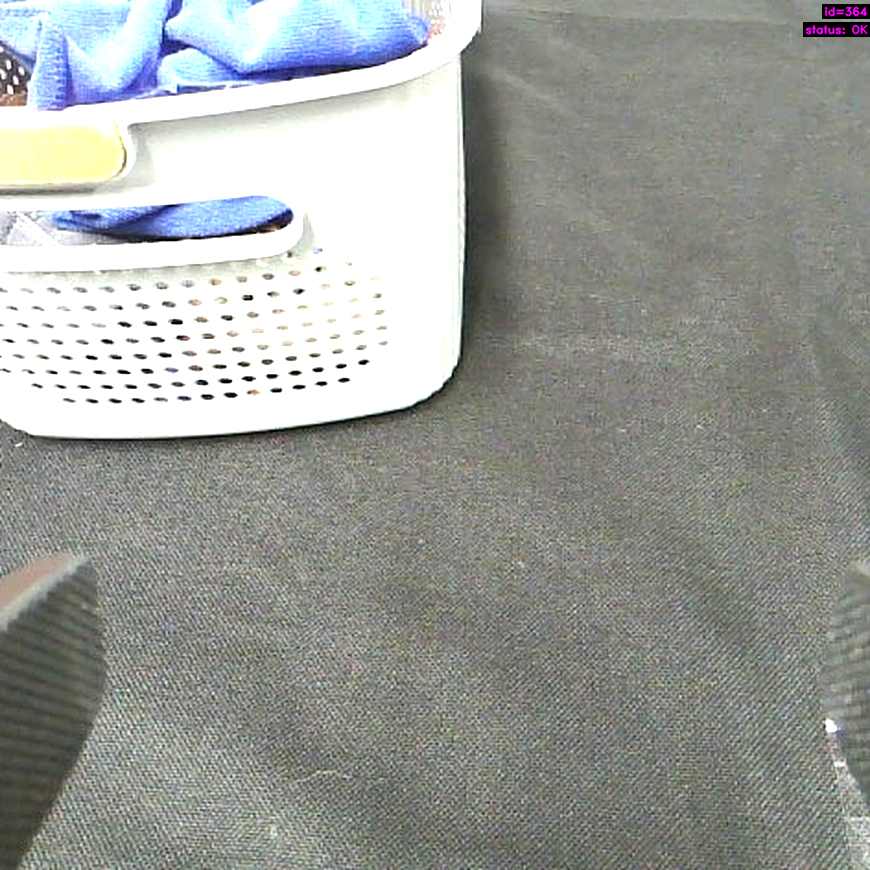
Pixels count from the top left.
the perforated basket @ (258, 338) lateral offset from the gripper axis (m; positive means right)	-0.087
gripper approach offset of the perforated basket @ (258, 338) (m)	0.268
